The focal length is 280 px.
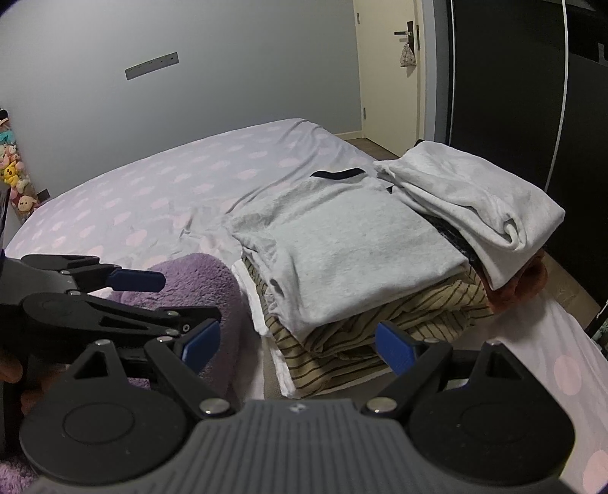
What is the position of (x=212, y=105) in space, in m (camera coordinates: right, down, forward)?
(-0.644, -1.112, 1.807)

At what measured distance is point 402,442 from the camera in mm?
43

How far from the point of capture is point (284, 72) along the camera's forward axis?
1.790 m

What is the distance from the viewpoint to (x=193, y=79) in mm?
1659

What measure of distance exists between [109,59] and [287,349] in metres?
2.305

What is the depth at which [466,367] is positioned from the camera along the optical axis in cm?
7.9

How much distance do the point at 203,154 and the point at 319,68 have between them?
134.8cm

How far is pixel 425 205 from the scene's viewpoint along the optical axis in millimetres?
389

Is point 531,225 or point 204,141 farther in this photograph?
point 204,141

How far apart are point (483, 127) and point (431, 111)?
13.07 inches

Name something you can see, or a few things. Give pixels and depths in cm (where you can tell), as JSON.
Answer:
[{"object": "whitish garment", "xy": [475, 198], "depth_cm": 32.7}, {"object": "grey sweatshirt", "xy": [342, 243], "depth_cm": 38.4}, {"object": "tan striped garment", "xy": [380, 315]}, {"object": "bed sheet", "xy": [171, 190], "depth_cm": 86.4}, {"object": "purple fleece", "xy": [205, 281]}]

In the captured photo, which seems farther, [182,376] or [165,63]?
[165,63]

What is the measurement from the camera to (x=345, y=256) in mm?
370

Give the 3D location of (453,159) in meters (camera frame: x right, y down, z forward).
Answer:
(0.277, -0.174, 0.437)

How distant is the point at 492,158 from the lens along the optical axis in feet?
3.993

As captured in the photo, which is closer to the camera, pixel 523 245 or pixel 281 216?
pixel 523 245

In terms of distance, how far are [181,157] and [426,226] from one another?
1.091 m

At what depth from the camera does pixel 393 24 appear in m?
1.256
